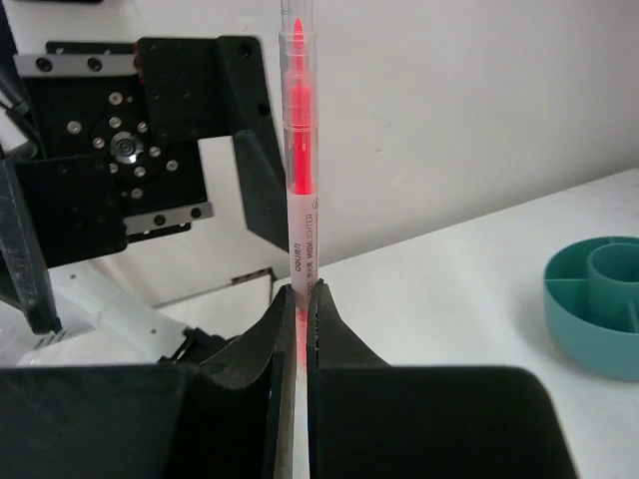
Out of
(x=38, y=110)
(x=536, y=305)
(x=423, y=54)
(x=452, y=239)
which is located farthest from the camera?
(x=452, y=239)

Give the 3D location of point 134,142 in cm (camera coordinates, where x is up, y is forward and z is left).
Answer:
(5.1, 19.9, 9.5)

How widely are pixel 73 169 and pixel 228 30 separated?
1.577 feet

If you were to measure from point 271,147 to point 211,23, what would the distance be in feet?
1.596

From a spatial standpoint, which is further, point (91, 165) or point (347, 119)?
point (347, 119)

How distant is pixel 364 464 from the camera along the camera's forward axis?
2.9cm

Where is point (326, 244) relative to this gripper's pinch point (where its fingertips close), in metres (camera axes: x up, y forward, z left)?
(0.014, 0.642, -0.016)

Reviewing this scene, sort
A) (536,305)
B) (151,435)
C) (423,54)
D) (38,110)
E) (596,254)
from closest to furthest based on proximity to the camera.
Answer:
(151,435) < (38,110) < (596,254) < (536,305) < (423,54)

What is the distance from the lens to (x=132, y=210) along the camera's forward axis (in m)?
0.204

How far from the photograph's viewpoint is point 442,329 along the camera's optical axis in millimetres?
557

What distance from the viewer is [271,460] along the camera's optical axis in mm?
65

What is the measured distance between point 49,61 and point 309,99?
0.455 feet

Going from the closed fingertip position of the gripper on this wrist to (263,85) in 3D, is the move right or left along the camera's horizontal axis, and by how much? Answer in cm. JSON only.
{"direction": "left", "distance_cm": 2.4}

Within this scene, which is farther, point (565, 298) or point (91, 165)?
point (565, 298)

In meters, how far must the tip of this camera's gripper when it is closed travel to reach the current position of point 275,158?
0.069

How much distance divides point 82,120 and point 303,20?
0.140 metres

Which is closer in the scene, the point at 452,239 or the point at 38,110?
the point at 38,110

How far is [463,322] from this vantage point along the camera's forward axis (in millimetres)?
553

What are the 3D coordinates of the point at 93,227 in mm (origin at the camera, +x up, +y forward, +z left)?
(7, 186, 108)

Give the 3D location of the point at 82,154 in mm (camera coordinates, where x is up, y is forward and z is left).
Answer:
(42, 187, 115)

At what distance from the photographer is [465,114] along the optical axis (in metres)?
0.663

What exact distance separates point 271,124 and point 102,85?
83 millimetres

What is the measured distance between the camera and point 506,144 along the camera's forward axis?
2.274ft

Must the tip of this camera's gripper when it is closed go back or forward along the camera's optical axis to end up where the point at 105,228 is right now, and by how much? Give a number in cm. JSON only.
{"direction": "forward", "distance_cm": 4.0}

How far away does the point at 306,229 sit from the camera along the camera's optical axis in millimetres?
129

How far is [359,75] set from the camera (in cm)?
62.3

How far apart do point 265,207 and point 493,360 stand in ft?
1.374
